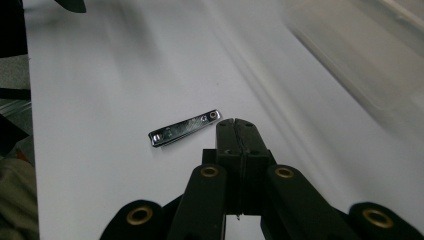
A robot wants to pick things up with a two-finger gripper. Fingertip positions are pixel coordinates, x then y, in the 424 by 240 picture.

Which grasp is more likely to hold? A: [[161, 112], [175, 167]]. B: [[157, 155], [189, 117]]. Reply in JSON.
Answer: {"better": "A", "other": "slips"}

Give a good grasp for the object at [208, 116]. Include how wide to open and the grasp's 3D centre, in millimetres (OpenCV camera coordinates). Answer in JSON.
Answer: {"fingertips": [[167, 104], [196, 163]], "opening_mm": 60, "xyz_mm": [-25, 10, 175]}

